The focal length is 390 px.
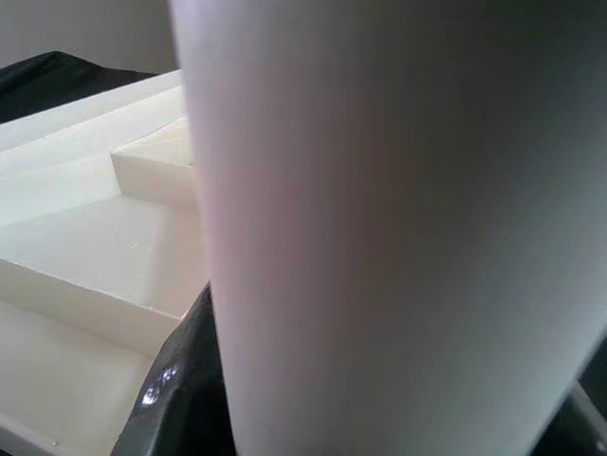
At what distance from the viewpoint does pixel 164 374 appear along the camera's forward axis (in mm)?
61

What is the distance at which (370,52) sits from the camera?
0.143 ft

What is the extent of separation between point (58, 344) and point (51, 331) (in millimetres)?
11

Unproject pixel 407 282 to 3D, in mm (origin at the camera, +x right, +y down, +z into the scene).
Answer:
(13, 8, 50)

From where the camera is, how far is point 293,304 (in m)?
0.06

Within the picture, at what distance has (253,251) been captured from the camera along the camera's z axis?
6.0 cm

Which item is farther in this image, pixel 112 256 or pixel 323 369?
pixel 112 256

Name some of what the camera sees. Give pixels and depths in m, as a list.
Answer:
- leg [379,218]: 0.048 m

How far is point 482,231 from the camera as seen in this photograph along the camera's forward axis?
0.05m

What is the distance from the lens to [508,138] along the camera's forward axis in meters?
0.04

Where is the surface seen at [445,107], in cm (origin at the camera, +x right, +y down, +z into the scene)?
(1.6, -1.3, 4.3)

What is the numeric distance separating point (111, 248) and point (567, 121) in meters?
0.25

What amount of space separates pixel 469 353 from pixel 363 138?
3.3cm

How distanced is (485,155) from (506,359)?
3.0cm

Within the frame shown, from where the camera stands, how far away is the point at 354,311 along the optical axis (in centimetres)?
5.3

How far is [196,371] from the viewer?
61mm

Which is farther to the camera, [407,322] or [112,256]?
[112,256]
